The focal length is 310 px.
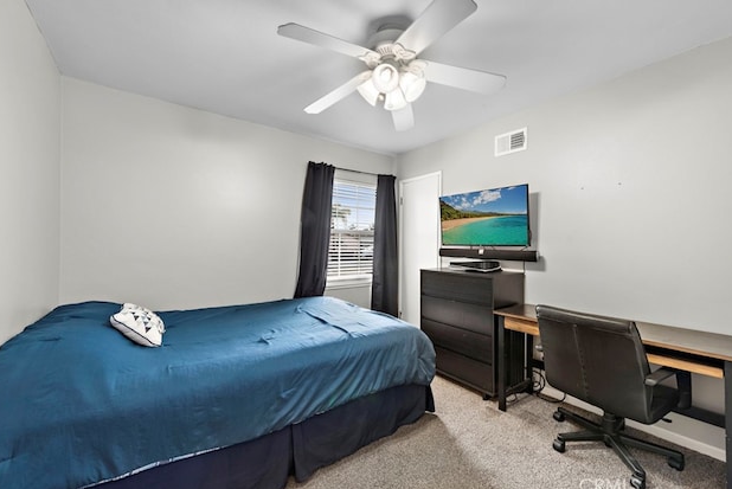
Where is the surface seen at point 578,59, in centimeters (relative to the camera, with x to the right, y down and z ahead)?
(142, -124, 203)

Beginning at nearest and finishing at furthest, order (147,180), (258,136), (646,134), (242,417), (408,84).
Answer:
(242,417)
(408,84)
(646,134)
(147,180)
(258,136)

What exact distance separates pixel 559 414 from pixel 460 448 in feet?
2.85

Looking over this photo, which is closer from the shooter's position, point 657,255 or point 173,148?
point 657,255

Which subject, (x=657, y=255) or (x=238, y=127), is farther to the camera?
(x=238, y=127)

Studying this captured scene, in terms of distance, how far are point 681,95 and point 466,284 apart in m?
1.91

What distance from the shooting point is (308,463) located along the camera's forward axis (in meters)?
1.71

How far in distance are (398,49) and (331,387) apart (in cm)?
190

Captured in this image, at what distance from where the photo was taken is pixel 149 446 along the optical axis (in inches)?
50.0

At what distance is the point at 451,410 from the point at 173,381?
197cm

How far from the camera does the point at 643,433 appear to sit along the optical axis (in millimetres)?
2094

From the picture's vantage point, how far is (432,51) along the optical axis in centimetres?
196

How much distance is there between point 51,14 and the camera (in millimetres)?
1687

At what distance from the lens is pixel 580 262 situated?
2.43 meters

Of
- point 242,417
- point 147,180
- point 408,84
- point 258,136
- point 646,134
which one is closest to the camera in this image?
point 242,417

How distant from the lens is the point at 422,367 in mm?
2186

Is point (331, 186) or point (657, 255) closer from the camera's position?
point (657, 255)

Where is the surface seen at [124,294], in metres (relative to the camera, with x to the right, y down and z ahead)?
(-1.98, 0.41, 2.53)

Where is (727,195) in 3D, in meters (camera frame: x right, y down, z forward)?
(2.15, -0.29, 1.80)

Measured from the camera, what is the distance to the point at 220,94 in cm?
256

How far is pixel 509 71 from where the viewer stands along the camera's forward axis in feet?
7.16

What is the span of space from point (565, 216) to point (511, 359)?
1.28 m

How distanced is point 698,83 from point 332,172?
9.85 ft
